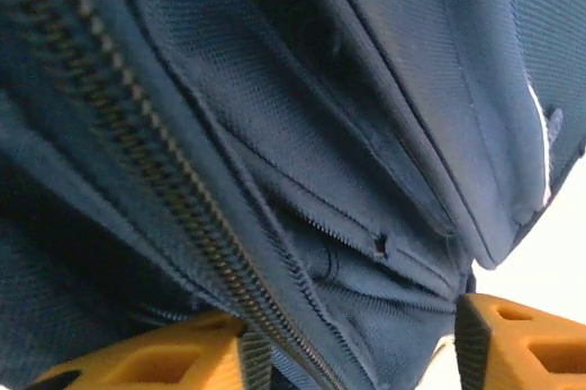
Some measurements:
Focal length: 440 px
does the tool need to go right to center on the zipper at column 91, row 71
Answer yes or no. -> no
